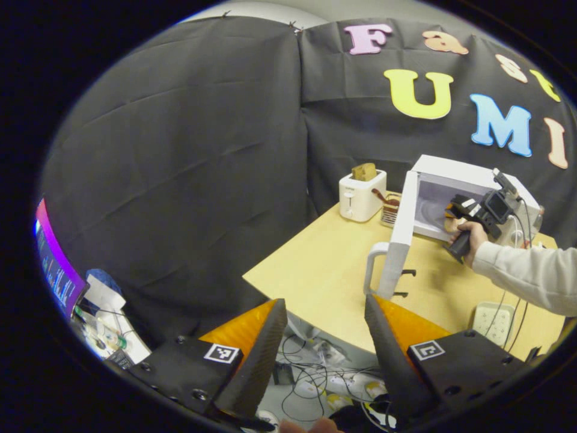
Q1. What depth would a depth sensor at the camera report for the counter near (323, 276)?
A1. 501 mm

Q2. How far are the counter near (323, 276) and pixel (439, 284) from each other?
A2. 338 mm

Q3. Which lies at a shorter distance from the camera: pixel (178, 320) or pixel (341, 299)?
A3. pixel (341, 299)

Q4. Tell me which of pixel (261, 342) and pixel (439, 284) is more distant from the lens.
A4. pixel (439, 284)

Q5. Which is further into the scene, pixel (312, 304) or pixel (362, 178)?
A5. pixel (362, 178)

